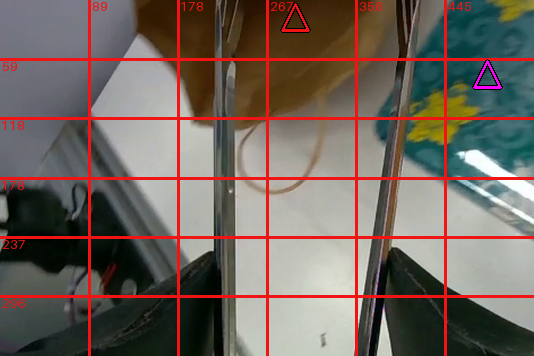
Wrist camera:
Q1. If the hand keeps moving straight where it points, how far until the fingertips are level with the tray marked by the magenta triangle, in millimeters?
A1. 246 millimeters

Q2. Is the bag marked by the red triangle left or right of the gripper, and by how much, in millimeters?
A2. Left by 18 millimeters

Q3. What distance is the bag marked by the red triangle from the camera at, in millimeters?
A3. 478 millimeters

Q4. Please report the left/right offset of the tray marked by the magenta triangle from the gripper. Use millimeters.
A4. Right by 151 millimeters

